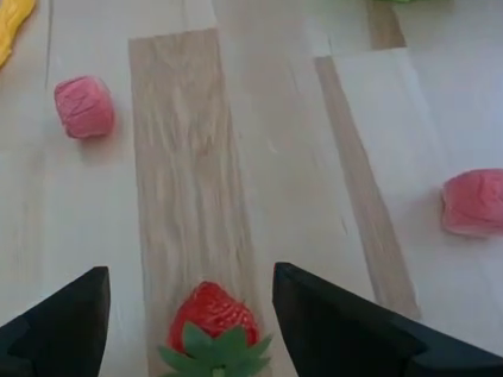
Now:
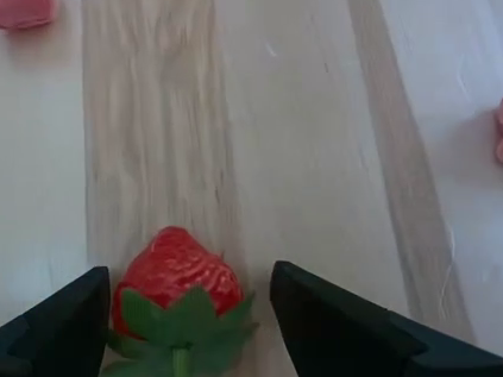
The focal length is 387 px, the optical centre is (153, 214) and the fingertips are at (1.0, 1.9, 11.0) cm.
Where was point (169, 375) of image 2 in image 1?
out of view
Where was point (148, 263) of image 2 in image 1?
[193, 308]
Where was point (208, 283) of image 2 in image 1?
[235, 322]
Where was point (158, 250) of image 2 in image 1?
[199, 298]
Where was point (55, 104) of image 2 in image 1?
[116, 191]
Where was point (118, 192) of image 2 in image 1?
[164, 254]
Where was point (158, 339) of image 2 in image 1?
[201, 360]
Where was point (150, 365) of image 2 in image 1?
out of view
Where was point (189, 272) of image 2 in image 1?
[222, 314]
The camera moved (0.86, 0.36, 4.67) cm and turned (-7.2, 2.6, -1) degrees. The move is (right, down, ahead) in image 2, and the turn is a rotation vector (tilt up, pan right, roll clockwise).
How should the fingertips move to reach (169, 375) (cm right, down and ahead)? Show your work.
Same point in image 1: out of view, so can't triangulate
Estimated depth: about 9.0 cm
Right of the camera = (x - centre x) * depth / focal length = (169 - 153) * 9.0 / 387 = 0.4 cm
Down from the camera = (y - centre y) * depth / focal length = (375 - 214) * 9.0 / 387 = 3.7 cm
From the fingertips = (right, down, depth) - fingertips = (0.4, 3.7, 9.0) - (1.0, 1.9, 11.0) = (-0.6, 1.8, -2.0) cm
Between the fingers? maybe
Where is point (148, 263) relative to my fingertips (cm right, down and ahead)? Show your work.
Same point in image 1: (193, 308)
Lens distortion: small
Corrected for the turn = (193, 308) rotated by (7.2, -2.6, 1) degrees = (173, 258)
Disparity in x = 173 - 148 = 25 px
Pixels from centre = 173 - 153 = 20 px
Depth = (focal length * move right - pixels from centre * move ahead) / disparity = (387 * 0.86 - 20 * 4.67) / 25 = (332.82 - 93.4) / 25 = 239.42 / 25 = 9.6 cm
Right of the camera = (x - centre x) * depth / focal length = (148 - 153) * 9.6 / 387 = -0.1 cm
Down from the camera = (y - centre y) * depth / focal length = (263 - 214) * 9.6 / 387 = 1.2 cm
From the fingertips = (right, down, depth) - fingertips = (-0.1, 1.2, 9.6) - (1.0, 1.9, 11.0) = (-1.1, -0.7, -1.4) cm
Between the fingers? maybe
